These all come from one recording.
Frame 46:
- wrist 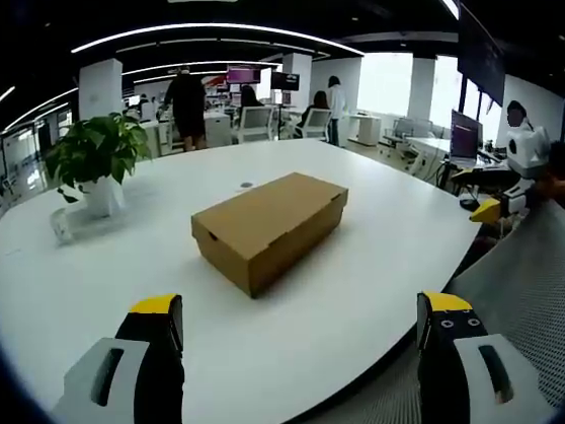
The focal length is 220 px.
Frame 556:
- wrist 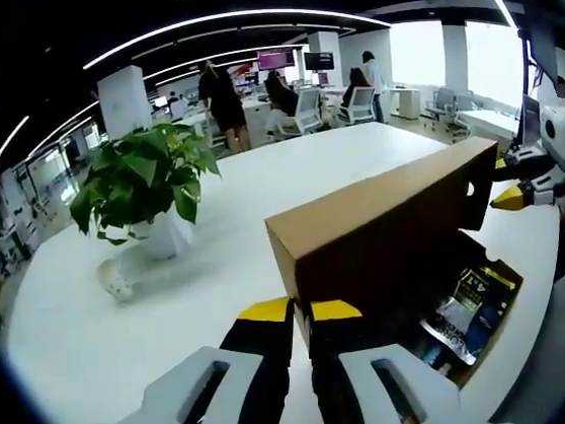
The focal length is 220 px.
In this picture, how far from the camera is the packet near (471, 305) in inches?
7in.
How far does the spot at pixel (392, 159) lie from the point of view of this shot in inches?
28in.
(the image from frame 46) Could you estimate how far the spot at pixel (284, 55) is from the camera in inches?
224in.
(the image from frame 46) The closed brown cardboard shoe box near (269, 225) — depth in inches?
13in.
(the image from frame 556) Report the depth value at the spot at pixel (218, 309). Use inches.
13in.
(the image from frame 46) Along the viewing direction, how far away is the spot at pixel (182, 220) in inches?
20in.
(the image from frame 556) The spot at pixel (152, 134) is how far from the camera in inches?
12in.
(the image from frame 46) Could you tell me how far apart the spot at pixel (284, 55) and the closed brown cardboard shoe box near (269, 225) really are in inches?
291in.
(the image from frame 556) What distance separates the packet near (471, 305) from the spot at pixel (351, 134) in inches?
39in.
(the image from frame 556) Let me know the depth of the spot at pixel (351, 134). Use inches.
39in.
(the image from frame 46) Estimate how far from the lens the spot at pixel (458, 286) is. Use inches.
12in.
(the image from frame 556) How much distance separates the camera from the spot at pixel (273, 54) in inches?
107in.
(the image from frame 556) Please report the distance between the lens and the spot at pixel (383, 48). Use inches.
163in.
